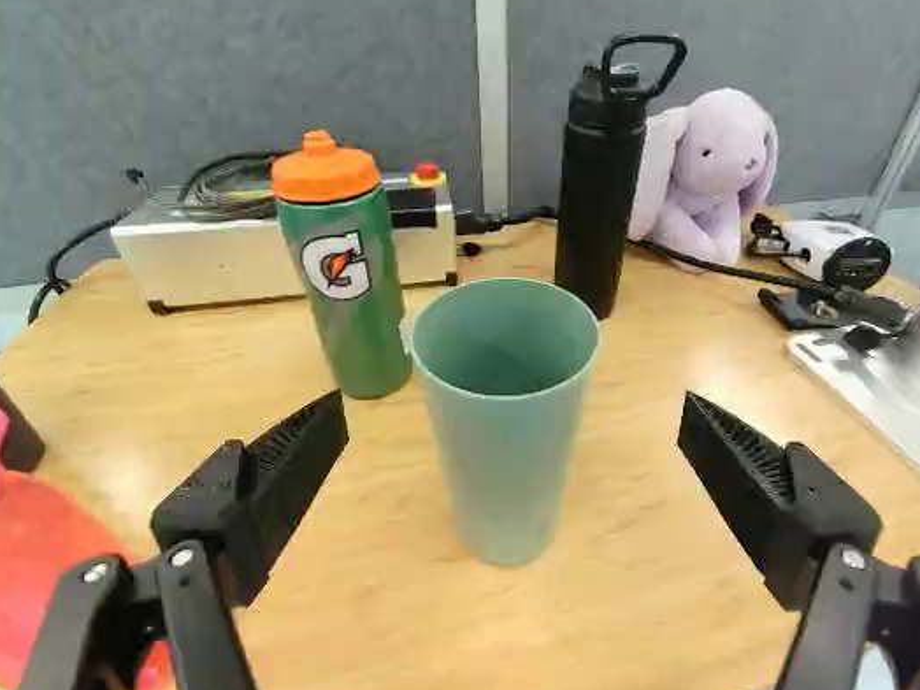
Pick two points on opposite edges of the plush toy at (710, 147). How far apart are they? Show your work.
True size ≈ 19.6 cm
Endpoints: (689, 253), (722, 88)
Size in pixels = √((722 − 689)² + (253 − 88)²) = 168 px
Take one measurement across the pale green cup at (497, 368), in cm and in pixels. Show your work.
True size ≈ 15.7 cm
Endpoints: (458, 531), (519, 278)
Size in pixels = √((519 − 458)² + (531 − 278)²) = 260 px
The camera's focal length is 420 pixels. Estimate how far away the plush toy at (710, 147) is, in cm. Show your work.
Depth = focal length × true size ÷ size in pixels = 420 × 19.6 ÷ 168 = 49.0 cm
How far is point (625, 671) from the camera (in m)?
0.222
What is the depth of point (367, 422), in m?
0.352
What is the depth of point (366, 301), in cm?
31.5
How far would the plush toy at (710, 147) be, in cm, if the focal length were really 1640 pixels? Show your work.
Depth = focal length × true size ÷ size in pixels = 1640 × 19.6 ÷ 168 = 191.3 cm
